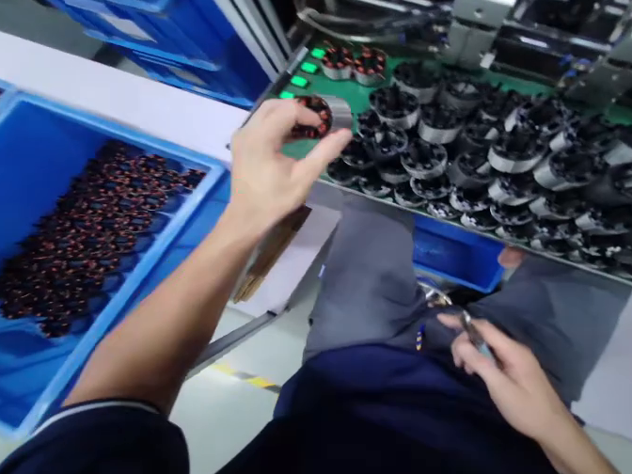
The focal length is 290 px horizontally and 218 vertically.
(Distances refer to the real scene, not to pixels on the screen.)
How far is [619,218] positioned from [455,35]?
341mm

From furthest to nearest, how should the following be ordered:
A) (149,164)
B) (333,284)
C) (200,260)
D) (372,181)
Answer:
(149,164)
(333,284)
(372,181)
(200,260)

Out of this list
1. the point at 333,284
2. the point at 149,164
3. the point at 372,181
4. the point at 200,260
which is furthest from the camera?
the point at 149,164

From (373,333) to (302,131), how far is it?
1.251 feet

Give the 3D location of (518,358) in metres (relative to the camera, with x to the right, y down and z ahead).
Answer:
(0.207, 0.167, 0.285)

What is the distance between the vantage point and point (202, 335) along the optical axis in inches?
13.42

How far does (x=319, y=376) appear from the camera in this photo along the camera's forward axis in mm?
420

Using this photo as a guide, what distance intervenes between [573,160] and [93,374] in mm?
507

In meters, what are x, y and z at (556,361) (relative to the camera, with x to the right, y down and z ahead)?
(0.343, 0.241, 0.388)

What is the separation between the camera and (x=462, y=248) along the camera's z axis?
1.080 m

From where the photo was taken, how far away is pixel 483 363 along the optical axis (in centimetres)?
28.7

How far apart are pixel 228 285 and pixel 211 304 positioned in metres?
0.029

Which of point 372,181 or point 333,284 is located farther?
point 333,284

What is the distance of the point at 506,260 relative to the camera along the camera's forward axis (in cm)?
87.8

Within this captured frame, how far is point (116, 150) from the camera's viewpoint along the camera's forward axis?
602 millimetres

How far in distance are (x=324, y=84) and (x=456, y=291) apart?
39.95 inches

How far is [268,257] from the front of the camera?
2.815 feet

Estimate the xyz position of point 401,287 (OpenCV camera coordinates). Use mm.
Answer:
(142, 109, 476)

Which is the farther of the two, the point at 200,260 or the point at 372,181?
the point at 372,181

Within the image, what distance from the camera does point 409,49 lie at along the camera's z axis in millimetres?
415

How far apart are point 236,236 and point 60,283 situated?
0.496 m

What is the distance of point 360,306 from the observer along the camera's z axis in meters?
0.443
